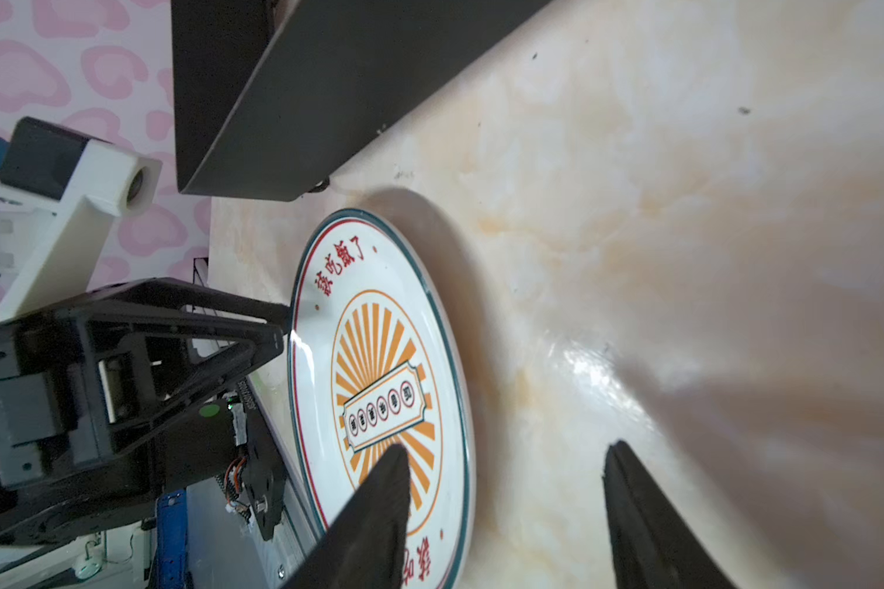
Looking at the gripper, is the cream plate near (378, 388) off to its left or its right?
left
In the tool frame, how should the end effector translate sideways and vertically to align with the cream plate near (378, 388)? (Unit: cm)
left: 6.7 cm, down: 7.2 cm
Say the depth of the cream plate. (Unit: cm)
21.1 cm
